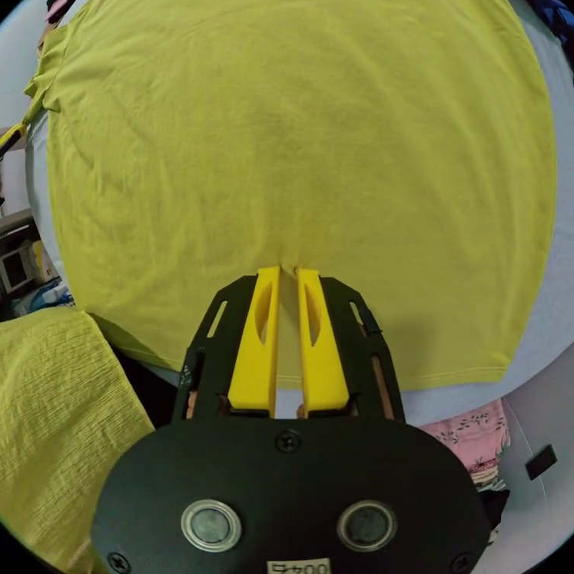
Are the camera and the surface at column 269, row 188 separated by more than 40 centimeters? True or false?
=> False.
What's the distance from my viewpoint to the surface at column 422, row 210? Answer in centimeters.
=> 18.7 centimeters.
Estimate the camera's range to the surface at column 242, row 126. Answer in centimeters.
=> 18.3 centimeters.
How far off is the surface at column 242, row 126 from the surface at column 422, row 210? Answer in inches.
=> 8.2 inches.
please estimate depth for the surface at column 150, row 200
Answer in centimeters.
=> 23.7 centimeters.
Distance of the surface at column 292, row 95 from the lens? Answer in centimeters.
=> 16.1 centimeters.
